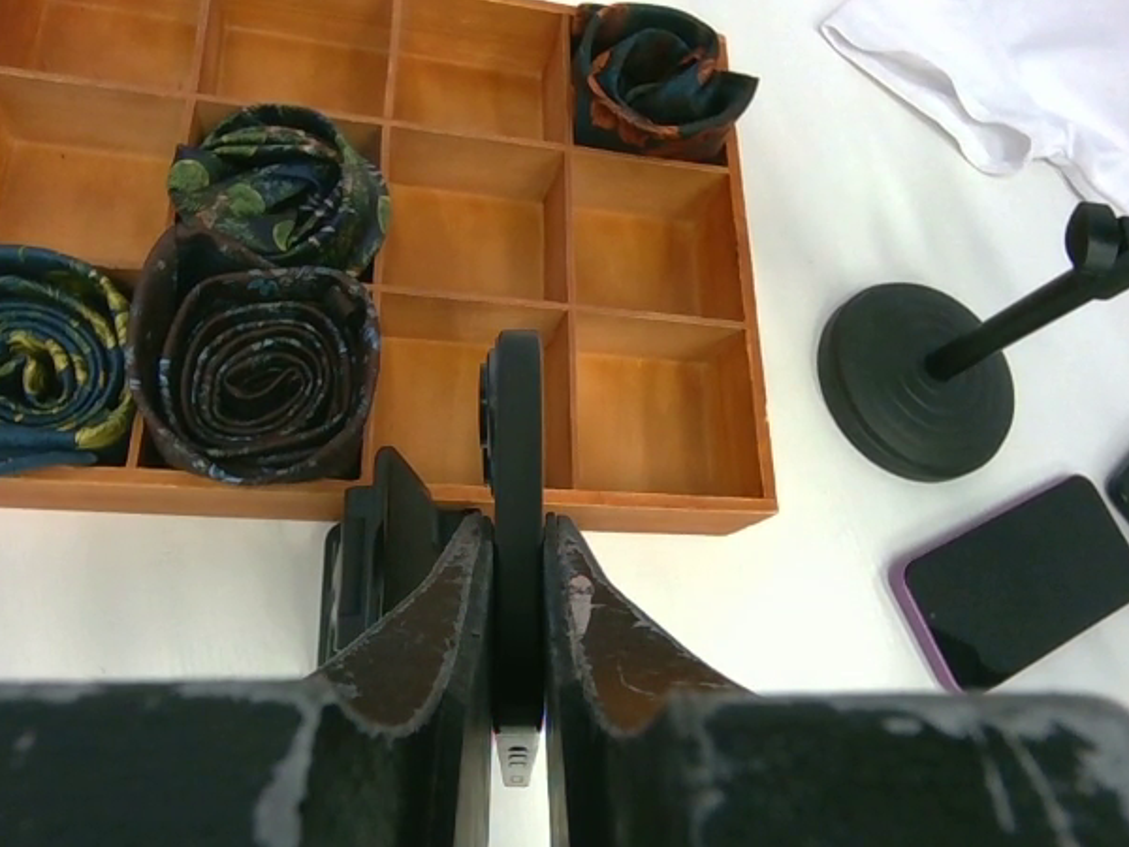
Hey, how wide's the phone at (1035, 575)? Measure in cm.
7.0
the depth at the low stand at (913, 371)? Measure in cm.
42.3
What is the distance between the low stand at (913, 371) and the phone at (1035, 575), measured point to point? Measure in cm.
12.0
